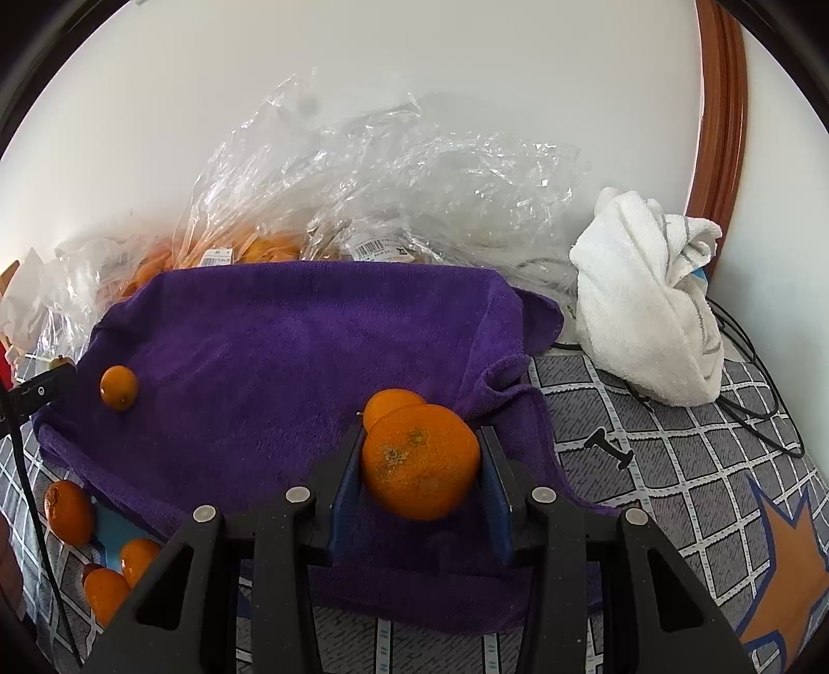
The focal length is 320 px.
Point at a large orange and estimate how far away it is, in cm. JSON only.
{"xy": [419, 461], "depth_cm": 9.2}
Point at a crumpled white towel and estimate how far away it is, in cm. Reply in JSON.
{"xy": [647, 306], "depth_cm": 16.1}
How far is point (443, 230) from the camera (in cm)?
27.4
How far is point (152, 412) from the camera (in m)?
0.159
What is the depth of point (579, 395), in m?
0.178
